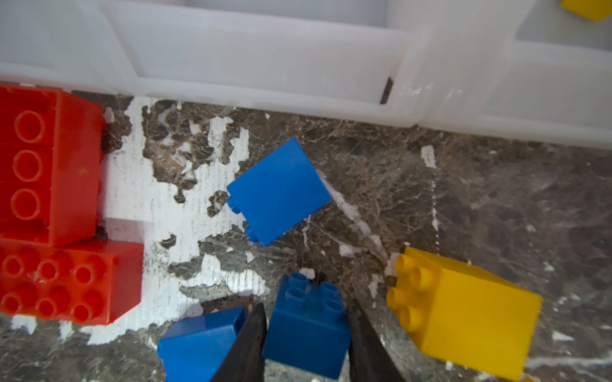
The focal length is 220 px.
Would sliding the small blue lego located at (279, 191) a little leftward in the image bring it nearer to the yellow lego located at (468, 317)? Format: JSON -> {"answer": "no"}
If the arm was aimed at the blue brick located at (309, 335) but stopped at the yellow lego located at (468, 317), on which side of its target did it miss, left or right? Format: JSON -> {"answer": "right"}
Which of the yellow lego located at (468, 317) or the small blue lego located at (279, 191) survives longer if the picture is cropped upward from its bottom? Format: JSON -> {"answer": "the small blue lego"}
